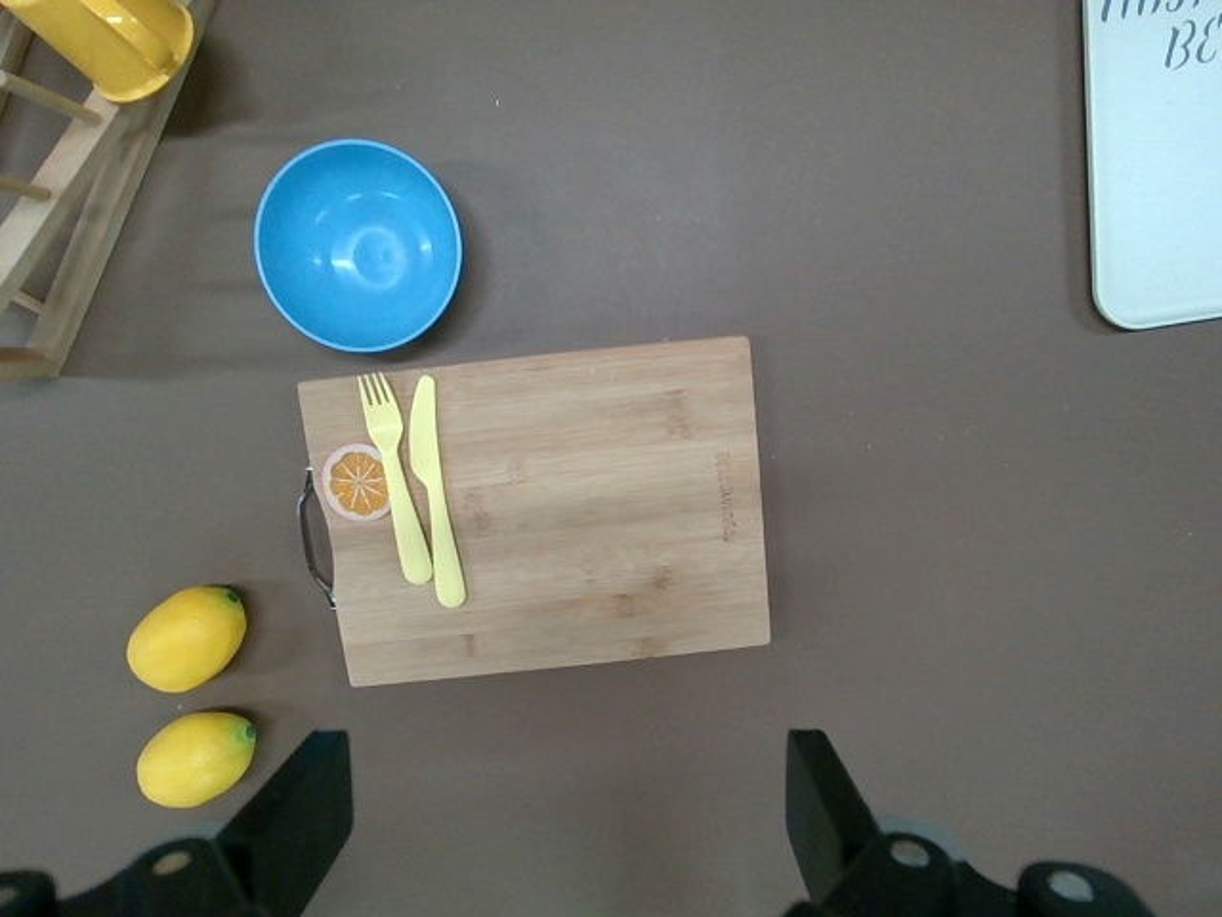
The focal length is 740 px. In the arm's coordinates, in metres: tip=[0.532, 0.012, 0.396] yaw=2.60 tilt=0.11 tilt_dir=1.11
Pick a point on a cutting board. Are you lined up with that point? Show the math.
Cutting board: pixel (600, 467)
Going straight down, the gripper lands at: (598, 448)
Gap right in the picture ≈ 0.001 m
Gap up in the picture ≈ -0.013 m
Picture right, in the arm's axes = (cos(yaw), sin(yaw)) = (cos(2.60), sin(2.60)) = (-0.857, 0.516)
Picture up, in the arm's axes = (-sin(yaw), cos(yaw)) = (-0.516, -0.857)
Move = gap right * picture right + gap up * picture up = 0.001 * (-0.857, 0.516) + (-0.013) * (-0.516, -0.857) = (0.006, 0.012) m
Target = tip + move = (0.532, 0.012) + (0.006, 0.012) = (0.538, 0.024) m
Distance to move = sqrt(0.006^2 + 0.012^2) = 0.013 m
Lined up (within 0.02 m)? 0.013 < 0.02, so yes
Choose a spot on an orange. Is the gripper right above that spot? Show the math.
Orange: pixel (354, 478)
Going straight down, the gripper lands at: (598, 448)
Gap right in the picture ≈ -0.179 m
Gap up in the picture ≈ -0.017 m
Picture right, in the arm's axes = (cos(yaw), sin(yaw)) = (cos(2.60), sin(2.60)) = (-0.857, 0.516)
Picture up, in the arm's axes = (-sin(yaw), cos(yaw)) = (-0.516, -0.857)
Move = gap right * picture right + gap up * picture up = -0.179 * (-0.857, 0.516) + (-0.017) * (-0.516, -0.857) = (0.162, -0.078) m
Target = tip + move = (0.532, 0.012) + (0.162, -0.078) = (0.694, -0.066) m
Distance to move = sqrt(0.162^2 + (-0.078)^2) = 0.180 m
Lined up (within 0.02 m)? 0.180 >= 0.02, so no
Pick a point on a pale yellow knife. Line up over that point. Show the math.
Pale yellow knife: pixel (422, 428)
Going straight down, the gripper lands at: (598, 448)
Gap right in the picture ≈ -0.127 m
Gap up in the picture ≈ 0.018 m
Picture right, in the arm's axes = (cos(yaw), sin(yaw)) = (cos(2.60), sin(2.60)) = (-0.857, 0.516)
Picture up, in the arm's axes = (-sin(yaw), cos(yaw)) = (-0.516, -0.857)
Move = gap right * picture right + gap up * picture up = -0.127 * (-0.857, 0.516) + 0.018 * (-0.516, -0.857) = (0.100, -0.081) m
Target = tip + move = (0.532, 0.012) + (0.100, -0.081) = (0.632, -0.069) m
Distance to move = sqrt(0.100^2 + (-0.081)^2) = 0.129 m
Lined up before moving (within 0.02 m)? 0.129 >= 0.02, so no
